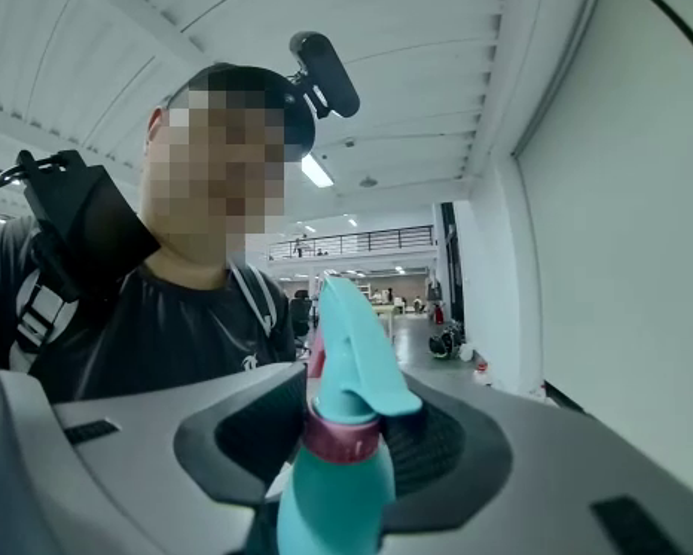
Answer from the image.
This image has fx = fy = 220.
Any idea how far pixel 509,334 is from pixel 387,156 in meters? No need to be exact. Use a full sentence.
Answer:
The distance separating pixel 509,334 and pixel 387,156 is roughly 2.3 m.
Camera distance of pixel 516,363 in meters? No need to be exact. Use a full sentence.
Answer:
Seen from the camera, pixel 516,363 lies at a depth of 1.7 m.
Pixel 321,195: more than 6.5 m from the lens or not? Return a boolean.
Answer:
False
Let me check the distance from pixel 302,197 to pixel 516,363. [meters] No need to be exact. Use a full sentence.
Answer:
Pixel 516,363 lies at a distance from pixel 302,197 of about 3.6 m.
